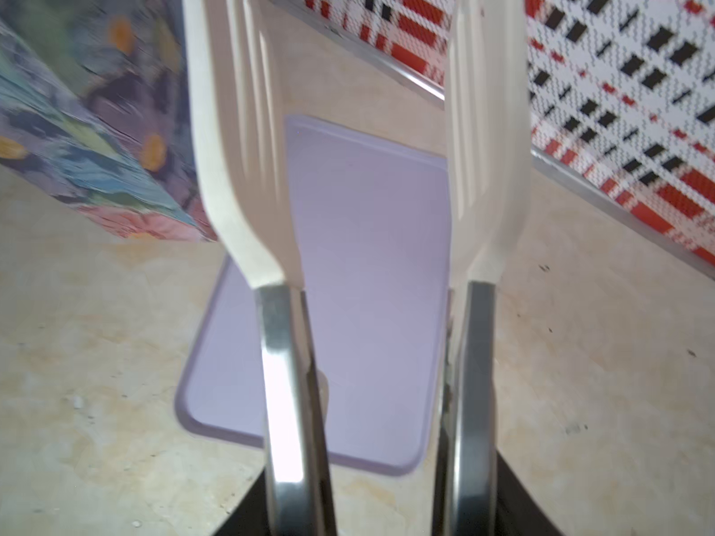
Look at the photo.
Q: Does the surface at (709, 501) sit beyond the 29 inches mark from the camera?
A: no
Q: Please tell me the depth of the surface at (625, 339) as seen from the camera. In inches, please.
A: approx. 15.1 inches
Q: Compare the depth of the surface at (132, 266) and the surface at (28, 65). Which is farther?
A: the surface at (132, 266)
